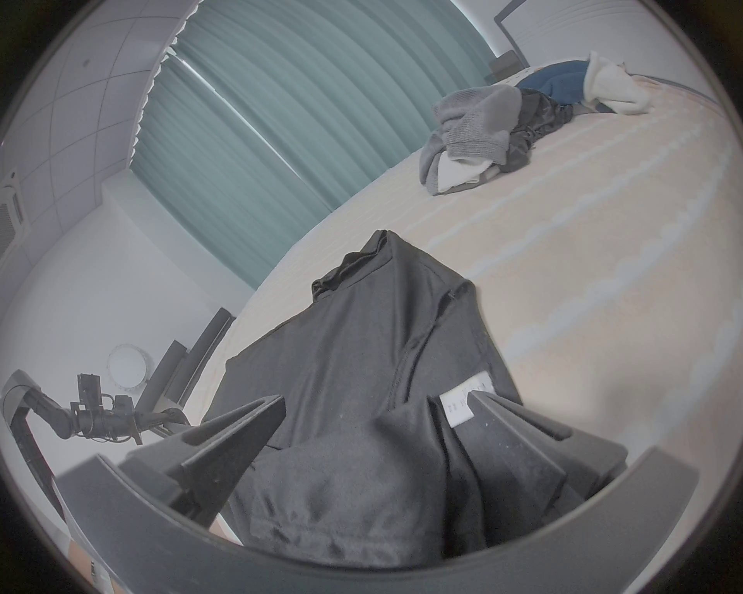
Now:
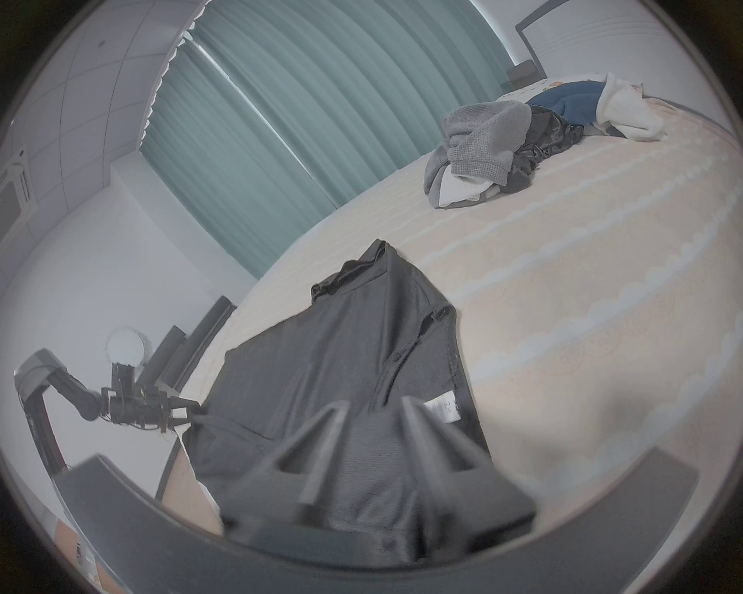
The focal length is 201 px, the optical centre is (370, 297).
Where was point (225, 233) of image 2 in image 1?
[220, 245]
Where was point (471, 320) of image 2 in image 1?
[493, 294]
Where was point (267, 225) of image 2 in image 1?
[262, 234]
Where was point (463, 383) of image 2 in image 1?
[498, 362]
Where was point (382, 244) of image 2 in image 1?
[383, 234]
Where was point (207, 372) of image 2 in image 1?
[209, 384]
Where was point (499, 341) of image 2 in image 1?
[528, 312]
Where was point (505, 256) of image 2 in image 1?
[518, 229]
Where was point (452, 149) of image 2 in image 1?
[446, 134]
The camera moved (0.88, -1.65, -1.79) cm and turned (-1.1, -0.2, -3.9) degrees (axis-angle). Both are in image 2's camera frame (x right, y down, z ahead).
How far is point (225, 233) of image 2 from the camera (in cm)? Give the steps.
In image 1: (220, 245)
Lens distortion: too large to triangulate
Depth by eye ≈ 201.5 cm
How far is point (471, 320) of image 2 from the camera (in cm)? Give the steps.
In image 1: (493, 294)
Lens distortion: too large to triangulate
Depth by eye ≈ 15.1 cm
